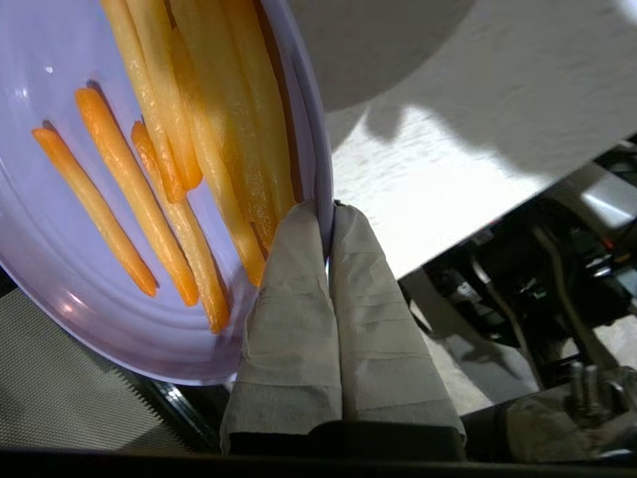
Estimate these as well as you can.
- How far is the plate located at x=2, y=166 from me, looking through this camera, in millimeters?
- Approx. 188mm.
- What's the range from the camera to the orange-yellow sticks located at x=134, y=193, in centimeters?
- Approx. 16.8cm.
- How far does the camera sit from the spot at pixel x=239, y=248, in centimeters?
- Approx. 15.5cm.
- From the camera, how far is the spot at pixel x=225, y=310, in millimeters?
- Approx. 177mm.
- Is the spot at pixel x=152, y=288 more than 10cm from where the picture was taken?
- Yes.
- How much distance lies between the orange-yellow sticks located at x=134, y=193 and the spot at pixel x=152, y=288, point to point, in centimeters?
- Approx. 4.8cm.
